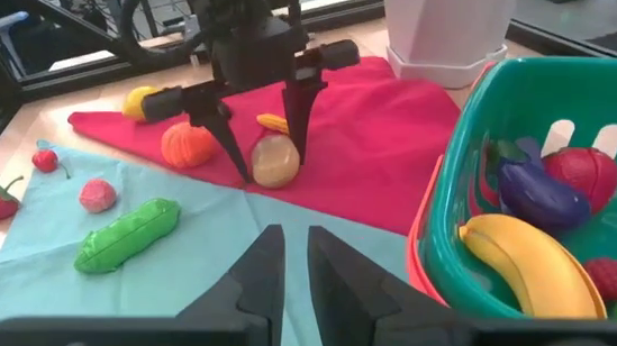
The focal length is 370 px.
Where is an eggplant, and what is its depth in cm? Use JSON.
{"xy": [541, 193], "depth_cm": 22.7}
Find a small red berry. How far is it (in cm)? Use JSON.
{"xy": [44, 158], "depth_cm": 40.6}
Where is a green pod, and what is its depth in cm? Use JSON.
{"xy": [127, 235], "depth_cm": 28.4}
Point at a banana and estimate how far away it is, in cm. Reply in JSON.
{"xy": [524, 267], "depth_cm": 19.7}
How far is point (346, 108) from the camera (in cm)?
39.8
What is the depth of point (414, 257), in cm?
14.5
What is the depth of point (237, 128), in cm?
41.1
